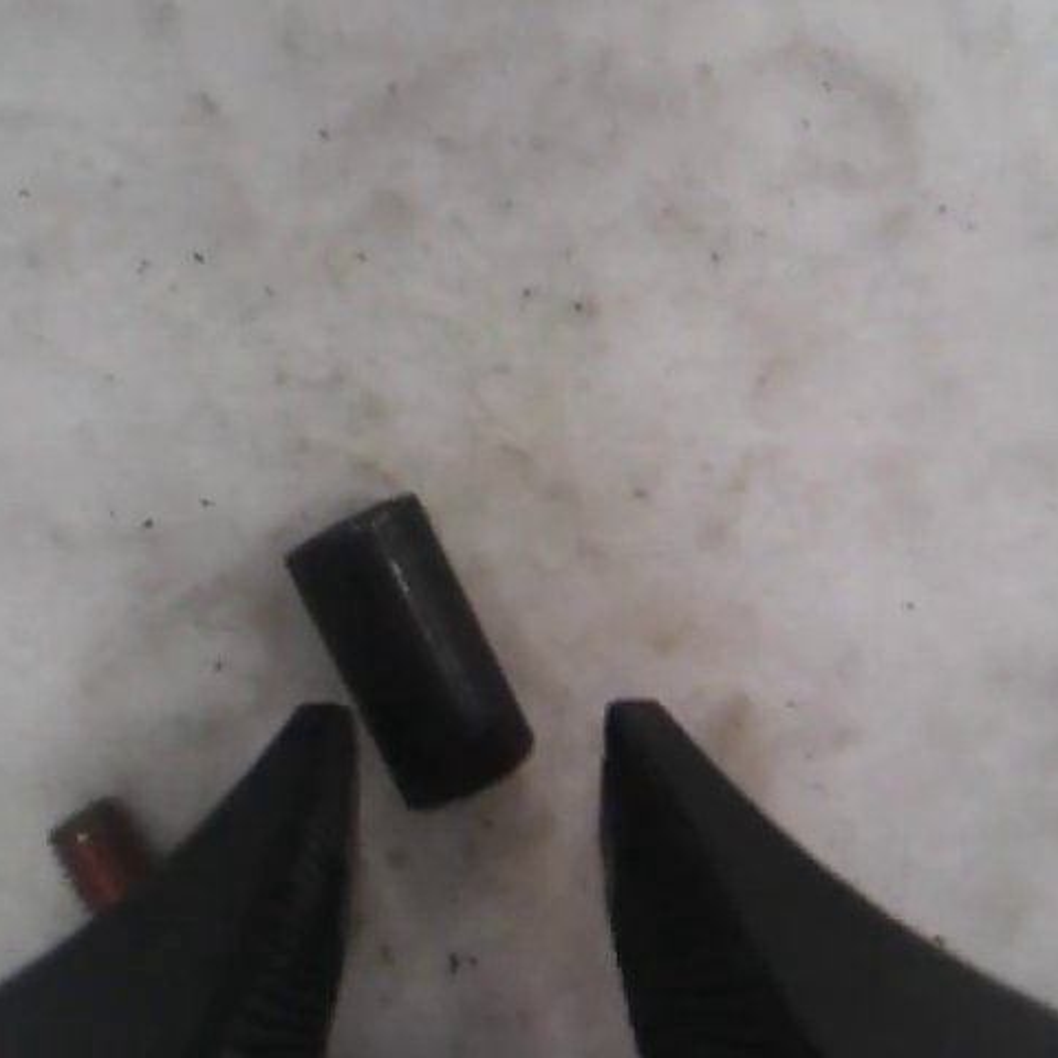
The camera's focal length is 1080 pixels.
width across the black sleeve seen at (411, 644):
1.7 centimeters.
the black sleeve seen at (411, 644) length estimate:
3.5 centimeters.
